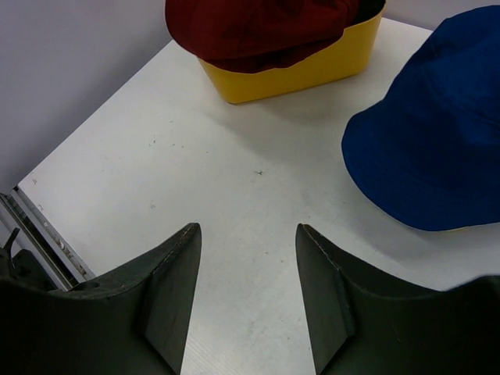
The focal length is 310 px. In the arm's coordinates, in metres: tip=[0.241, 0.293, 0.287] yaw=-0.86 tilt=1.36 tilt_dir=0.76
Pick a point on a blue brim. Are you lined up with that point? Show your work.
Blue brim: at (423, 206)
Where the gripper would land if lowered straight down: (298, 302)
Offset right in the image ≈ 0.140 m
Offset up in the image ≈ 0.072 m
Image right, in the arm's axes = (cos(yaw), sin(yaw)) = (cos(-0.86), sin(-0.86)) = (0.652, -0.758)
Image up, in the arm's axes = (-sin(yaw), cos(yaw)) = (0.758, 0.652)
Move = offset right × image right + offset up × image up = 0.140 × (0.652, -0.758) + 0.072 × (0.758, 0.652) = (0.146, -0.059) m
Goal = tip + move = (0.241, 0.293) + (0.146, -0.059) = (0.387, 0.234) m
Distance to move = √(0.146² + (-0.059)²) = 0.157 m
Lined up (within 0.02 m)? 0.157 ≥ 0.02, so no
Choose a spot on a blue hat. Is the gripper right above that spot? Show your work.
Blue hat: at (420, 151)
Where the gripper would land if lowered straight down: (298, 302)
Offset right in the image ≈ 0.134 m
Offset up in the image ≈ 0.105 m
Image right, in the arm's axes = (cos(yaw), sin(yaw)) = (cos(-0.86), sin(-0.86)) = (0.652, -0.758)
Image up, in the arm's axes = (-sin(yaw), cos(yaw)) = (0.758, 0.652)
Move = offset right × image right + offset up × image up = 0.134 × (0.652, -0.758) + 0.105 × (0.758, 0.652) = (0.167, -0.033) m
Goal = tip + move = (0.241, 0.293) + (0.167, -0.033) = (0.408, 0.260) m
Distance to move = √(0.167² + (-0.033)²) = 0.170 m
Lined up (within 0.02 m)? 0.170 ≥ 0.02, so no
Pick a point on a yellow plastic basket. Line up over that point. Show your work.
Yellow plastic basket: at (346, 58)
Where the gripper would land if lowered straight down: (298, 302)
Offset right in the image ≈ 0.109 m
Offset up in the image ≈ 0.359 m
Image right, in the arm's axes = (cos(yaw), sin(yaw)) = (cos(-0.86), sin(-0.86)) = (0.652, -0.758)
Image up, in the arm's axes = (-sin(yaw), cos(yaw)) = (0.758, 0.652)
Move = offset right × image right + offset up × image up = 0.109 × (0.652, -0.758) + 0.359 × (0.758, 0.652) = (0.343, 0.151) m
Goal = tip + move = (0.241, 0.293) + (0.343, 0.151) = (0.584, 0.444) m
Distance to move = √(0.343² + 0.151²) = 0.375 m
Lined up before the move (within 0.02 m)? 0.375 ≥ 0.02, so no
